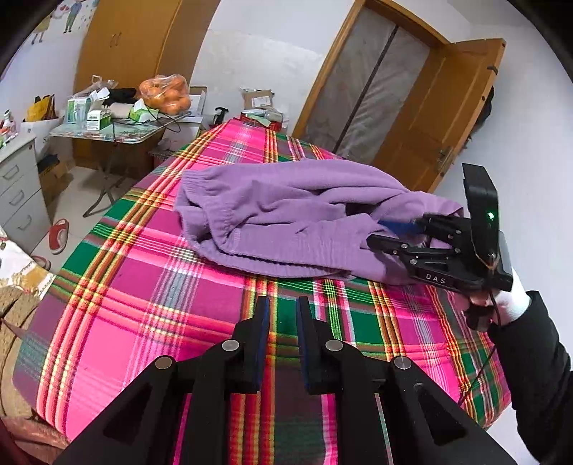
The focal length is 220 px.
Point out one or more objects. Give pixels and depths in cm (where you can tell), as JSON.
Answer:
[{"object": "purple sweater", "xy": [286, 222], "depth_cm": 23.5}, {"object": "wooden door", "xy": [440, 118], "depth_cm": 99.3}, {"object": "grey drawer cabinet", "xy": [18, 189]}, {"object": "cluttered folding table", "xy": [118, 132], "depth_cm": 58.0}]

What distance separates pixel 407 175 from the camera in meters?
1.29

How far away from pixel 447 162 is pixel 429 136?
1.054 ft

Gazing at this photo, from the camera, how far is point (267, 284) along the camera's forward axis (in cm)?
20.1

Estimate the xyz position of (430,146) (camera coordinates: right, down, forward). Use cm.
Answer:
(92.6, -63.3, 107.9)

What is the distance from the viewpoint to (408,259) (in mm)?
201

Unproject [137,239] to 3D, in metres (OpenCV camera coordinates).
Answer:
(-0.141, -0.005, 0.178)

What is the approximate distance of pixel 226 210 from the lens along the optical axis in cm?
20.2

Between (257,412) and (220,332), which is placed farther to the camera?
(220,332)

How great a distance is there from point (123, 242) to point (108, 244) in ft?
0.05

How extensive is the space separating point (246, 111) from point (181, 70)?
61.1 cm

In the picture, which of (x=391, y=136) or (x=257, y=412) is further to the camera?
(x=391, y=136)

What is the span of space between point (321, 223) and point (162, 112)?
3.462 ft

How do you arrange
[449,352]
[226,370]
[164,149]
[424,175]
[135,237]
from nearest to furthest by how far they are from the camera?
1. [226,370]
2. [135,237]
3. [449,352]
4. [424,175]
5. [164,149]

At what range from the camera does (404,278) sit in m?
0.25

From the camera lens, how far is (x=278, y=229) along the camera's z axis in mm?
225

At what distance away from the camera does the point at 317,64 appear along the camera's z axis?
1.23m

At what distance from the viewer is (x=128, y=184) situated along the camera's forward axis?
119.5cm
